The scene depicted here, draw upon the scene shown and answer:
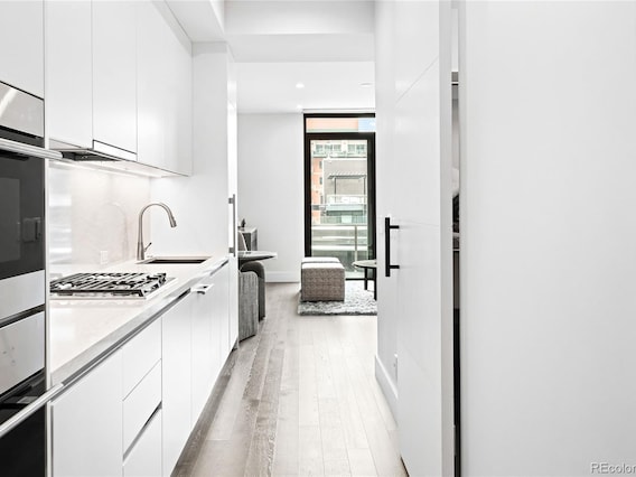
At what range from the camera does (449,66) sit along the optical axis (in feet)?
5.75

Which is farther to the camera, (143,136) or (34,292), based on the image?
(143,136)

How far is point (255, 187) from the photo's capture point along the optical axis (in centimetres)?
903

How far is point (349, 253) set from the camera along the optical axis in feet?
30.0

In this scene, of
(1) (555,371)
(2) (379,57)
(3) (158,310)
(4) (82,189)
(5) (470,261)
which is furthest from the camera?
(2) (379,57)

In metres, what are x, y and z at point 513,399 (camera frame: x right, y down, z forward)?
(0.48, 0.40, 1.38)

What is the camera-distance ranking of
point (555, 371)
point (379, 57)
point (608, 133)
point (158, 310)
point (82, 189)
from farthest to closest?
point (379, 57) → point (82, 189) → point (158, 310) → point (555, 371) → point (608, 133)

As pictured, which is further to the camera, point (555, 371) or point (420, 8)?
point (420, 8)

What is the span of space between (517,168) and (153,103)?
7.50ft

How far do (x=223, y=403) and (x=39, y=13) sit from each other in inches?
107

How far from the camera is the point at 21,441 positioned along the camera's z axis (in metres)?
1.05

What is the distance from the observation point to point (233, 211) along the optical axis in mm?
4481

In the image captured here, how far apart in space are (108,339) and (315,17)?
3184 mm

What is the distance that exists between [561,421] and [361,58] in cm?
406

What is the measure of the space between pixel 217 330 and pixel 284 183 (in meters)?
5.65

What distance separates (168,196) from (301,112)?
5133 millimetres

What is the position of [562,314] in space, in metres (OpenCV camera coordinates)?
(0.50, 0.15, 1.14)

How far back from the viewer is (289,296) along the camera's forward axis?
766 cm

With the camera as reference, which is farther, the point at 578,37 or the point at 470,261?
the point at 470,261

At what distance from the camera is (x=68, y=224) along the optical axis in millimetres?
2690

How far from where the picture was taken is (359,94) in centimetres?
765

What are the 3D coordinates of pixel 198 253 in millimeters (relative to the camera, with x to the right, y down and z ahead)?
(-895, 113, 4143)

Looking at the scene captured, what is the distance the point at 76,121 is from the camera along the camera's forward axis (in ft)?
6.32
